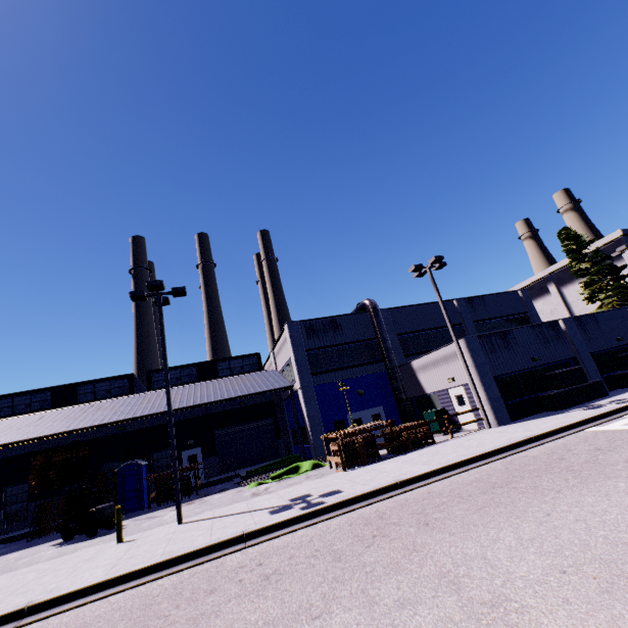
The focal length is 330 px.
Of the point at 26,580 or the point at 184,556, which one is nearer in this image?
the point at 184,556

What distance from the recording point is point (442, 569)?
209 inches

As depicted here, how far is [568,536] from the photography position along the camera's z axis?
5355 millimetres

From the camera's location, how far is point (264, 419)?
2912 cm

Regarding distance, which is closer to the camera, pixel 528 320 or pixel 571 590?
pixel 571 590

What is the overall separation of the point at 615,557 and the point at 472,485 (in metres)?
5.02

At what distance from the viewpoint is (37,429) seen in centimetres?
2116

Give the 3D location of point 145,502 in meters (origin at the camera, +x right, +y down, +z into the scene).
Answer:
(-10.75, 12.11, 20.75)

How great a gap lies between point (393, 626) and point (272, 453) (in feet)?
85.7

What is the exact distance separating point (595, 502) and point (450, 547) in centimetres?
303

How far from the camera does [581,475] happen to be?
7988 mm

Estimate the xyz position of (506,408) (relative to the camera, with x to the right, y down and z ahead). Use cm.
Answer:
(1065, 531, 1809)

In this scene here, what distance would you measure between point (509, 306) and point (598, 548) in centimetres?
3098

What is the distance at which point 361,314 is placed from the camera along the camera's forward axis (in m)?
27.3

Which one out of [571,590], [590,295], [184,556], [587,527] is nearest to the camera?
[571,590]

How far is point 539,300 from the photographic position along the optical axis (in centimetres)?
5191

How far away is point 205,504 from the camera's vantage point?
16.4 m

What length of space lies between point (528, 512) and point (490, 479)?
2990 mm

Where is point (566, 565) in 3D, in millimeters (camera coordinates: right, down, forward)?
(3552, 3556, 4617)

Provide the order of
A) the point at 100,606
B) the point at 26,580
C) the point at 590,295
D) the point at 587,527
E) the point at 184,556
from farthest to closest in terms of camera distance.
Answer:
the point at 590,295 > the point at 26,580 > the point at 184,556 > the point at 100,606 > the point at 587,527

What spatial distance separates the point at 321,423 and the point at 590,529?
18451mm

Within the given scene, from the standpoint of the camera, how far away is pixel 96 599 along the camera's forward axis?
297 inches

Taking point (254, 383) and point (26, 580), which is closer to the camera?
point (26, 580)
